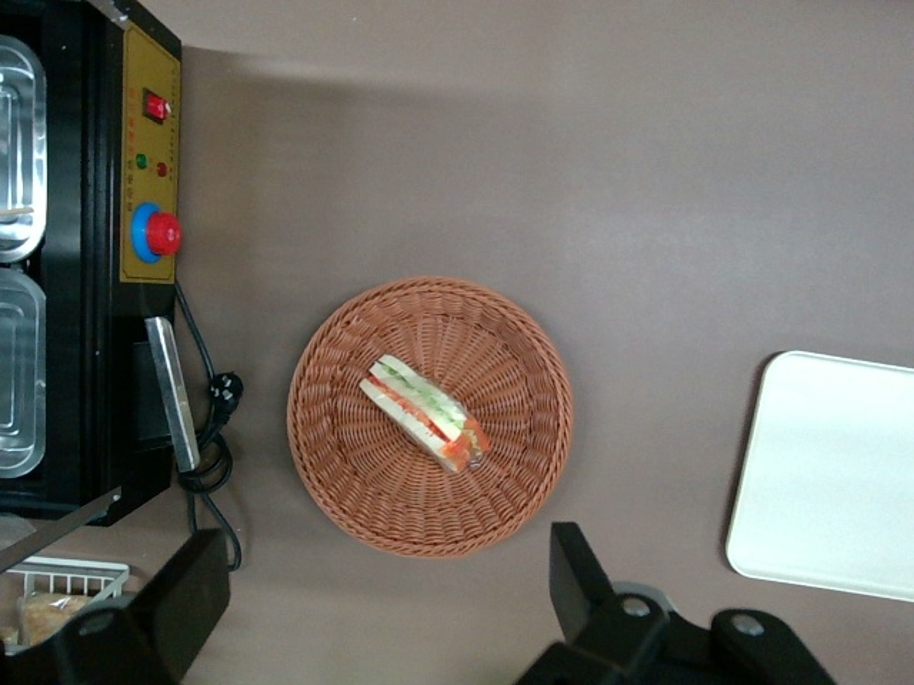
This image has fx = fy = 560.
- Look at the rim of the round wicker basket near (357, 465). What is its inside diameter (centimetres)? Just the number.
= 27.6
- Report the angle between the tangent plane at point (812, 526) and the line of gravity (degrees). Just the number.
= 90
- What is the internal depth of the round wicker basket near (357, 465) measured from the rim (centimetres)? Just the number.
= 4.4
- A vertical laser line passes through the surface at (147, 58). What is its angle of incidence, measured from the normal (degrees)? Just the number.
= 89
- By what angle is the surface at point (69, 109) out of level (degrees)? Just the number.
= 4
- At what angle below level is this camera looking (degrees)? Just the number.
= 85
